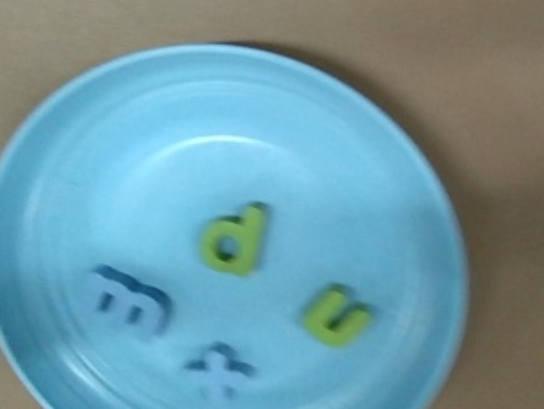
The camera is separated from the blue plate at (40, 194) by 30.5 cm.
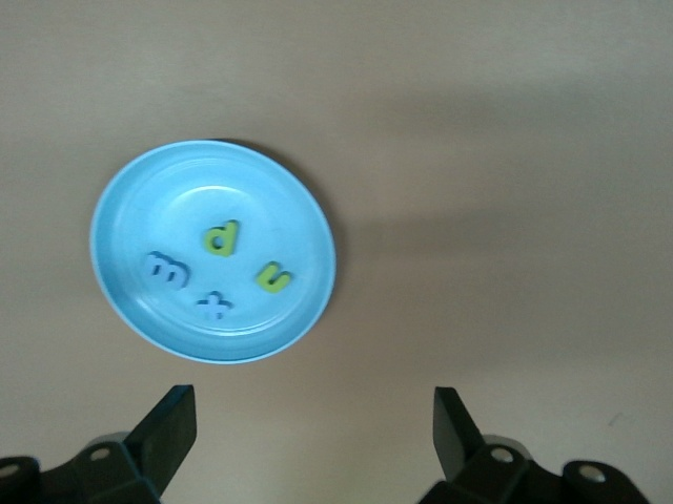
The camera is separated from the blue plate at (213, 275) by 36.3 cm.
